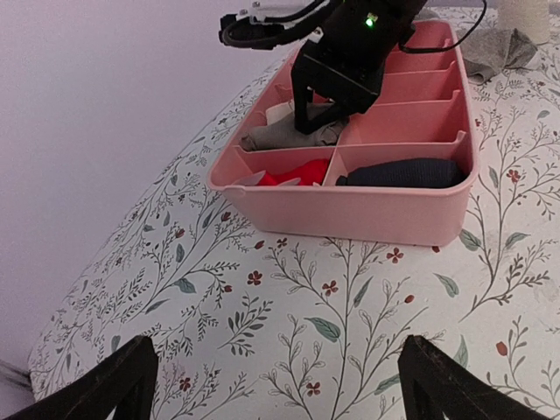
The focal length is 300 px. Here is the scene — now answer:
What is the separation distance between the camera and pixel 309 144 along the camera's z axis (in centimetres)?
28.6

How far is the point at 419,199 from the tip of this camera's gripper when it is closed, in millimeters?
138

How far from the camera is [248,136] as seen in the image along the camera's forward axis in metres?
0.315

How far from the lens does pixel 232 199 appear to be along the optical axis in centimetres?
27.2

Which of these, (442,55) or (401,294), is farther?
(442,55)

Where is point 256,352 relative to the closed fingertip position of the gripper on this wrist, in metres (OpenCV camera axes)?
(-0.018, 0.075, 0.144)

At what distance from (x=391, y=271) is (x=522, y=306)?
4.50 inches

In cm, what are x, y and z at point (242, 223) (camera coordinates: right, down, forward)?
(-4.0, 2.1, 34.5)

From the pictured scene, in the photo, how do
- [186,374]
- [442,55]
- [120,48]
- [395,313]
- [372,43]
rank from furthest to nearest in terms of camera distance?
[120,48] > [442,55] > [186,374] > [395,313] > [372,43]

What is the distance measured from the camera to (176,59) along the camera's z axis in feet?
1.586

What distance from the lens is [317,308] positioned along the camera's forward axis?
0.793 ft

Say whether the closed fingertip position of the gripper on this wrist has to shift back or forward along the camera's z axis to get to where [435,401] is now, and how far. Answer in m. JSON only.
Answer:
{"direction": "back", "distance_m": 0.025}

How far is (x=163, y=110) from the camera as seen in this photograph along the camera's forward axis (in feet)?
1.625

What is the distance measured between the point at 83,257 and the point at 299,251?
0.402m

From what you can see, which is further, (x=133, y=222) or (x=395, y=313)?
(x=133, y=222)

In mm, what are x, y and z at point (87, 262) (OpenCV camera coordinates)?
(-339, 101, 455)

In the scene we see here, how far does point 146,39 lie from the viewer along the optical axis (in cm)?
43.2

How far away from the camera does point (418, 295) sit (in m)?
0.209

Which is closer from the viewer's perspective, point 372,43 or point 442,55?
point 372,43

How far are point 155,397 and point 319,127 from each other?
0.317 meters

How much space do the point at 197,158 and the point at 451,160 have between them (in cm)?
40.5

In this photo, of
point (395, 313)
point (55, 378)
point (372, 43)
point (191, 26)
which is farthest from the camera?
point (191, 26)

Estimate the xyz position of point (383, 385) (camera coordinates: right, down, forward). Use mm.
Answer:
(76, 129, 178)

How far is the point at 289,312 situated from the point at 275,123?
190 mm

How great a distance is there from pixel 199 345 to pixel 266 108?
10.70 inches

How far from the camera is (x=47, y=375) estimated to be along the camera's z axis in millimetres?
325

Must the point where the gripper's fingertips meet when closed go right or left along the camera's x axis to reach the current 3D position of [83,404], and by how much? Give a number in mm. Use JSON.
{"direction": "left", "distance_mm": 47}
